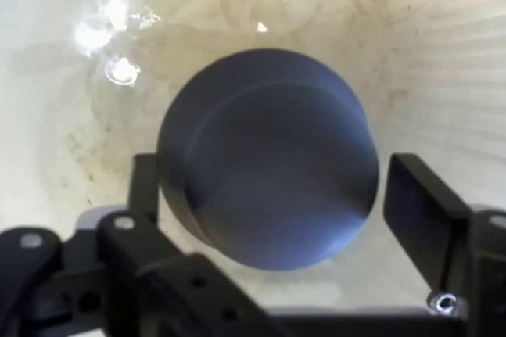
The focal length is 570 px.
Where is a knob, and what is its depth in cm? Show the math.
Position in the image: (270, 163)
Edges: (175, 98), (367, 216)
Apparent size = √((367 - 175)² + (216 - 98)²) = 225 px
True size ≈ 6.5 cm
Distance = focal length · true size / apparent size = 570 · 6.5 / 225 = 16.5 cm
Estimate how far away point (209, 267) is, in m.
0.100
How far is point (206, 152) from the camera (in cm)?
16.1
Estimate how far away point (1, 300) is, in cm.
9.7
